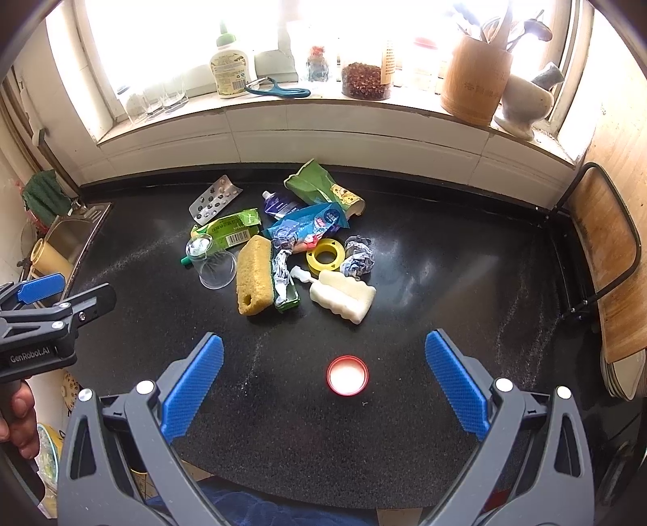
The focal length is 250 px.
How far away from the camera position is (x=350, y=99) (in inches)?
12.20

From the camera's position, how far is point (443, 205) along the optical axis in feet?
1.39

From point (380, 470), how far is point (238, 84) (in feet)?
2.02

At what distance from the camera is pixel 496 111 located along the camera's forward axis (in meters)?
0.29

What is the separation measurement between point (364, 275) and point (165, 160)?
50.5 cm

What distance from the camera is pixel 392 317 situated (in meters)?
0.33

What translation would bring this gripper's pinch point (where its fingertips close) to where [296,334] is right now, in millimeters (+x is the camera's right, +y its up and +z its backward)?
(-40, -55, -194)

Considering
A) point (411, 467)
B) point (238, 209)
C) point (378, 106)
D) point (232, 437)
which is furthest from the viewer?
point (238, 209)

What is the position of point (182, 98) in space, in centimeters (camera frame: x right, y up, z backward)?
(-29.1, 34.0, -35.5)

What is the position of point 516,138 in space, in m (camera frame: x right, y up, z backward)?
(0.316, 0.209, -0.277)

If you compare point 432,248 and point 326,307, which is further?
point 432,248

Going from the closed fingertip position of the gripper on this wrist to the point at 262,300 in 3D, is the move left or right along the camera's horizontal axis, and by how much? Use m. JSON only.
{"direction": "left", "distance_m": 0.077}

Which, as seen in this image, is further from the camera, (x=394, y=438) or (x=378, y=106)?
(x=378, y=106)

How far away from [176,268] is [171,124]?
0.948ft

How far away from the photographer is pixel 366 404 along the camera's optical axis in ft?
0.90

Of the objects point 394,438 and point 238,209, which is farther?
point 238,209

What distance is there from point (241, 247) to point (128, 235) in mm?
313

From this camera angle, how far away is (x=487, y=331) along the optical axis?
0.31 m

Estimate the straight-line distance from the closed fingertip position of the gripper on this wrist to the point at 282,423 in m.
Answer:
0.22

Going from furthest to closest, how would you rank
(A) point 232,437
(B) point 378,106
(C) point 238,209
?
(C) point 238,209, (B) point 378,106, (A) point 232,437

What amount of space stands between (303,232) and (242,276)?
0.11 metres

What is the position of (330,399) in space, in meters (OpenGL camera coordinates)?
(0.006, -0.167, -0.279)

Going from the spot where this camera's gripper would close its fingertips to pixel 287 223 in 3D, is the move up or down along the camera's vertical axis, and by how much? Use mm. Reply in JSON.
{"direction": "up", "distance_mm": 97}

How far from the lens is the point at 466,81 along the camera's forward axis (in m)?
0.23

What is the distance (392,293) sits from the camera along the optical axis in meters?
0.35

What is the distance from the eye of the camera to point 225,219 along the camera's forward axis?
1.219 ft

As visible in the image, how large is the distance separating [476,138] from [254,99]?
0.37 metres
